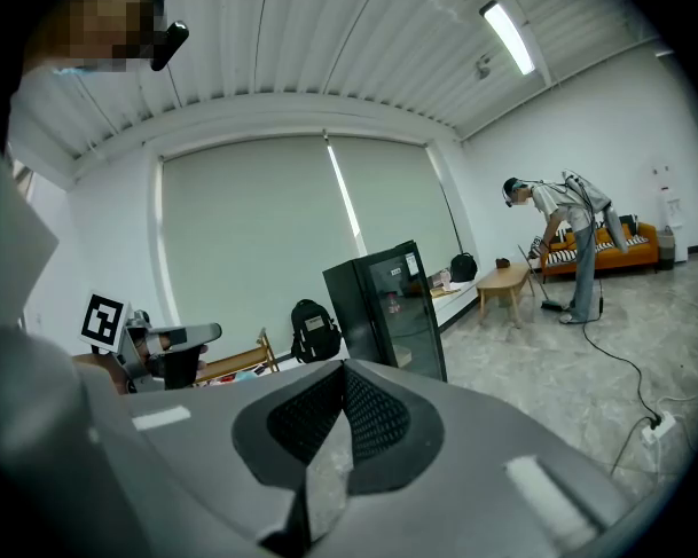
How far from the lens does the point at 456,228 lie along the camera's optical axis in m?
2.43

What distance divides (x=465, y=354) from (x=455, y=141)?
3588mm

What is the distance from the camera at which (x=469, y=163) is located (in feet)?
8.34

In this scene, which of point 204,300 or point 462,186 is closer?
point 204,300

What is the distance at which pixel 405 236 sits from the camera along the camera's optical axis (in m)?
2.02

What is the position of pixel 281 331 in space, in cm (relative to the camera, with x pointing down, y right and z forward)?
(46.3, -59.1, 142.8)

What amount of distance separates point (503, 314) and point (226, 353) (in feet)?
9.99

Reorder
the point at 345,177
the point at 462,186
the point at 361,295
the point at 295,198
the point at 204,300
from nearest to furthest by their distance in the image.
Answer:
the point at 361,295 < the point at 204,300 < the point at 295,198 < the point at 345,177 < the point at 462,186

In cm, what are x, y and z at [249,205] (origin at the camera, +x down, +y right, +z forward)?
(-66.7, -90.1, 137.4)

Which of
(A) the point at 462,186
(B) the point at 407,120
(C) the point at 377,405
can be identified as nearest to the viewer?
(C) the point at 377,405

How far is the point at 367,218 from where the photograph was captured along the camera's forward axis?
72.22 inches

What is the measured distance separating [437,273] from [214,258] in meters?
2.52

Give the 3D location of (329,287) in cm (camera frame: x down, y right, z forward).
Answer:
(5.0, -12.1, 107.1)

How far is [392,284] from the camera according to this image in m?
0.82

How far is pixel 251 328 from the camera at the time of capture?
4.364ft

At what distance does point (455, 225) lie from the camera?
2.43 meters

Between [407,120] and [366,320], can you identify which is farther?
[407,120]

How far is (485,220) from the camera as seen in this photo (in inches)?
97.97

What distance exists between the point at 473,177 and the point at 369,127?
7.053 ft

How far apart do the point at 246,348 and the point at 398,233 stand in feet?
6.46

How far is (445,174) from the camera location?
7.555 feet

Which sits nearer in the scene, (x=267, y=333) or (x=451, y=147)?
(x=267, y=333)

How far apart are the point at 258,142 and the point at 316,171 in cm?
70.8
